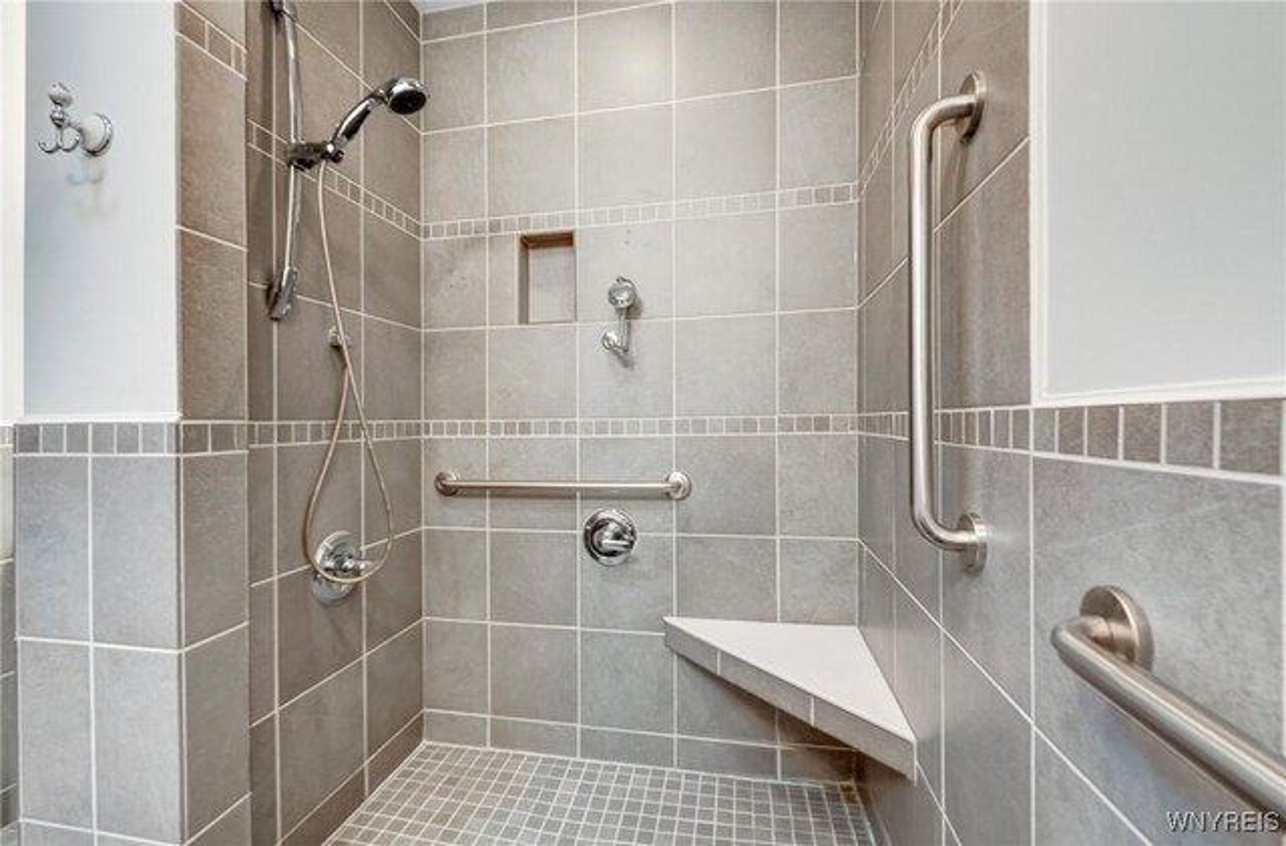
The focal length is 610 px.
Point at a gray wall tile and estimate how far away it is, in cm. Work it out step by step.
Pixel: (985, 296)
Edges: (977, 404), (1005, 163)
Size in the image = √((1005 − 977)² + (404 − 163)²) = 243 px
Actual size ≈ 34.5 cm
Depth = focal length × actual size ÷ size in the image = 610 × 34.5 ÷ 243 = 86.6 cm
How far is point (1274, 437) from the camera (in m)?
0.495
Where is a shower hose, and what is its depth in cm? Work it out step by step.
Pixel: (336, 431)
Edges: (324, 161), (352, 583)
Size in the image = √((352 − 324)² + (583 − 161)²) = 423 px
Actual size ≈ 106.1 cm
Depth = focal length × actual size ÷ size in the image = 610 × 106.1 ÷ 423 = 153.0 cm
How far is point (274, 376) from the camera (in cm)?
132.8
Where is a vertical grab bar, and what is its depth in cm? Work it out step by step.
Pixel: (923, 322)
Edges: (931, 105), (939, 547)
Size in the image = √((939 − 931)² + (547 − 105)²) = 442 px
Actual size ≈ 64.0 cm
Depth = focal length × actual size ÷ size in the image = 610 × 64.0 ÷ 442 = 88.3 cm
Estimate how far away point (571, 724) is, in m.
1.741
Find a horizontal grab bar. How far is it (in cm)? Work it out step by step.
Pixel: (563, 489)
Edges: (435, 487), (690, 489)
Size in the image = √((690 − 435)² + (489 − 487)²) = 255 px
Actual size ≈ 70.2 cm
Depth = focal length × actual size ÷ size in the image = 610 × 70.2 ÷ 255 = 167.9 cm
